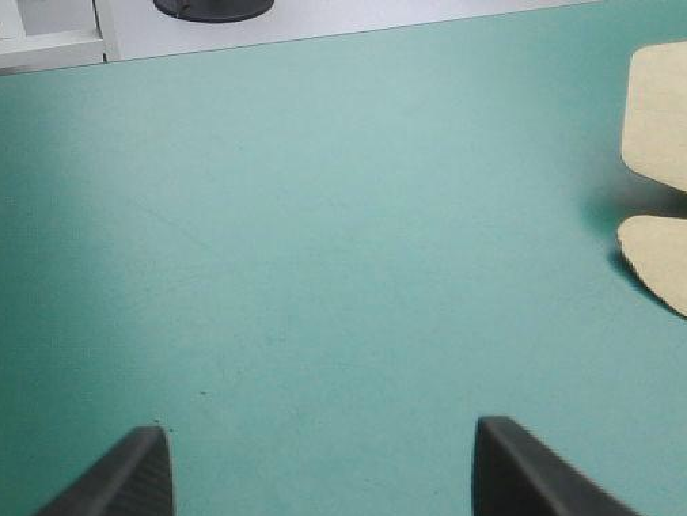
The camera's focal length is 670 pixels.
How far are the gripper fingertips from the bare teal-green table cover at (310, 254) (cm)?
Looks like 33.9 centimetres.
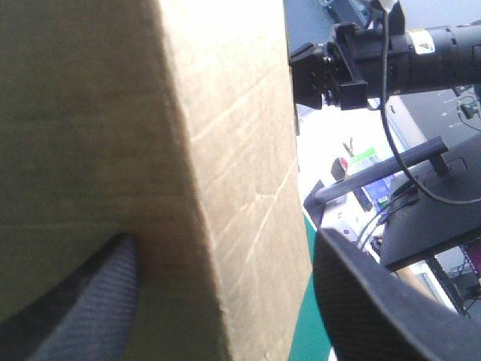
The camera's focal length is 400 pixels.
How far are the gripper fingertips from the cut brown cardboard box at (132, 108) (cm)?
Looks like 5.3 centimetres.
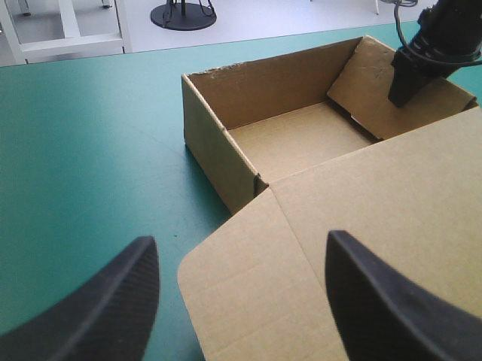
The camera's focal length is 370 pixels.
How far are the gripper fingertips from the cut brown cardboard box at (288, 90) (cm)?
Looks like 42.0 centimetres.
